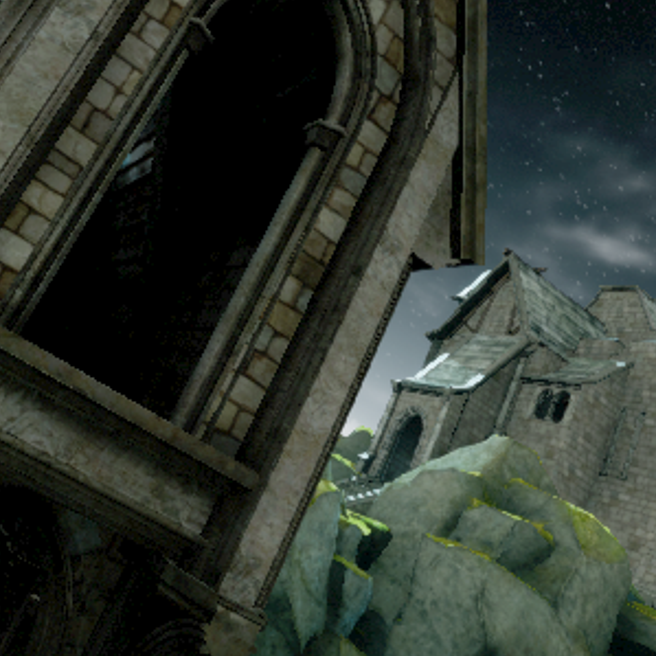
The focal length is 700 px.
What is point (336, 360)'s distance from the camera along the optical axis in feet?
22.0

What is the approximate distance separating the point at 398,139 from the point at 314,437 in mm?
3090

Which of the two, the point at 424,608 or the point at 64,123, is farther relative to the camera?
the point at 424,608

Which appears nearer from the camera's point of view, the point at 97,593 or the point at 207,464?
the point at 207,464

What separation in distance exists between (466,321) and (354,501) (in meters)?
15.7

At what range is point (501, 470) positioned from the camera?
29.9m

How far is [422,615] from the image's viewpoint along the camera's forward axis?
2595 cm

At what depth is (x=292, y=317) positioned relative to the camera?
6.72 metres

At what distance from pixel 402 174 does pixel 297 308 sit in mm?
1741

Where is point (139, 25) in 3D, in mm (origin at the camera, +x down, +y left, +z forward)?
(-2699, 1654, 5782)

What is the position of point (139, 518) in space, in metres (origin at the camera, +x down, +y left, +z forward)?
(1.58, 1.60, 5.98)

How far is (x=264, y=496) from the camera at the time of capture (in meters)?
6.34

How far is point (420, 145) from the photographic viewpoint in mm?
7239

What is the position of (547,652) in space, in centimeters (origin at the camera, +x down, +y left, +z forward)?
(966, -633, 2523)

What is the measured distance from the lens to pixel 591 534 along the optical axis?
27428 mm

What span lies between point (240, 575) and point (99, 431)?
1.70m

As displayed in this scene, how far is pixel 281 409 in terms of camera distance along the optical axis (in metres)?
6.56

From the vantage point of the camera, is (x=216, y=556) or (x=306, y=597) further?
(x=306, y=597)

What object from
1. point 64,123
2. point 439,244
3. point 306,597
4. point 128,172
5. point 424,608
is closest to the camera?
point 64,123

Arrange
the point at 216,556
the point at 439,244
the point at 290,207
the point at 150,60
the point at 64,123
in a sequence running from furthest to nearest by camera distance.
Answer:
the point at 439,244, the point at 290,207, the point at 216,556, the point at 150,60, the point at 64,123

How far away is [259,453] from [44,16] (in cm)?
420

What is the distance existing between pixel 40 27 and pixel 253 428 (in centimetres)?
393

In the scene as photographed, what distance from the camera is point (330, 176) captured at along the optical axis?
694cm
